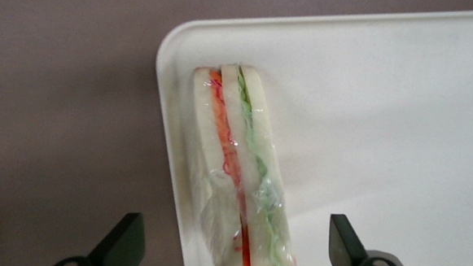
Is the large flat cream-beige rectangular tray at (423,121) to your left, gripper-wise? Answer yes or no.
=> no
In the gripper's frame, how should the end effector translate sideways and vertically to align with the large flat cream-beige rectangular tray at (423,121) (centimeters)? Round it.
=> The gripper should go 15 cm right and 3 cm up.
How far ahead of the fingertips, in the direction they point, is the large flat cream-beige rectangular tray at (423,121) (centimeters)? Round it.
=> Still 10 cm.
